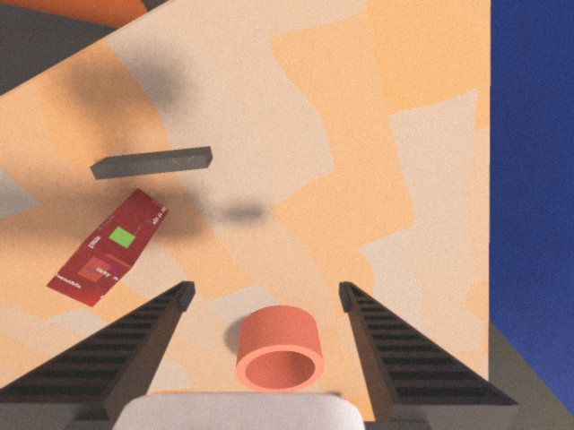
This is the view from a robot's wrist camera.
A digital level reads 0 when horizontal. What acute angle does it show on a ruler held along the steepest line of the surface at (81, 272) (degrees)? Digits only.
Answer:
0
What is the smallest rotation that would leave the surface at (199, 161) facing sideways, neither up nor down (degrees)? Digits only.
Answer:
90
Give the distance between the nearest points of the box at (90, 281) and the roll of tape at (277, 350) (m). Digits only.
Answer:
0.14
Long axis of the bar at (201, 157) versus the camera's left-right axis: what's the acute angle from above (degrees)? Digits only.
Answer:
5
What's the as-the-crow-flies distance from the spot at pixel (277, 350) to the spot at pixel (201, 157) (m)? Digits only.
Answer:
0.20
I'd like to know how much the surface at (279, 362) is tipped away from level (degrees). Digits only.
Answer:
90
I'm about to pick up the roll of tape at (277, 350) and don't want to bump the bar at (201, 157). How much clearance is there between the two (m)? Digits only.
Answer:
0.18
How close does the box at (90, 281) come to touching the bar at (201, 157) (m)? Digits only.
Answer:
0.02
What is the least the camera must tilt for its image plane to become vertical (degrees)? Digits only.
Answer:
59
